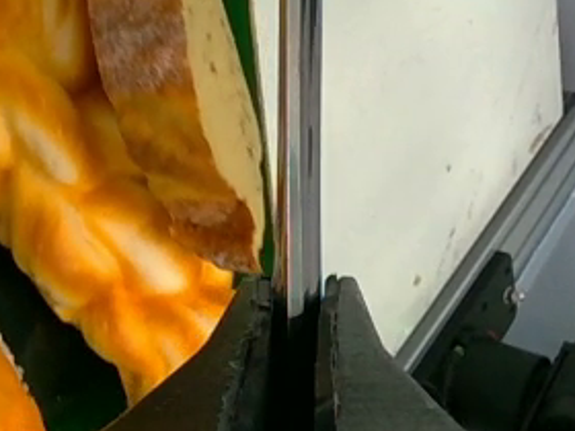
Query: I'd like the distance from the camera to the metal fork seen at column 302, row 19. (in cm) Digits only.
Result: 12.8
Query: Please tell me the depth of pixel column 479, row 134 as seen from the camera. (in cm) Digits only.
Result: 54.6
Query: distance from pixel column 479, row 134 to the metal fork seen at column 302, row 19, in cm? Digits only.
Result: 43.9
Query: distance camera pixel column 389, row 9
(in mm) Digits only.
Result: 421
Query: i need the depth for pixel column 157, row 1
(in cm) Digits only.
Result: 21.0
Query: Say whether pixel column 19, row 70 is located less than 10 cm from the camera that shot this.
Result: no
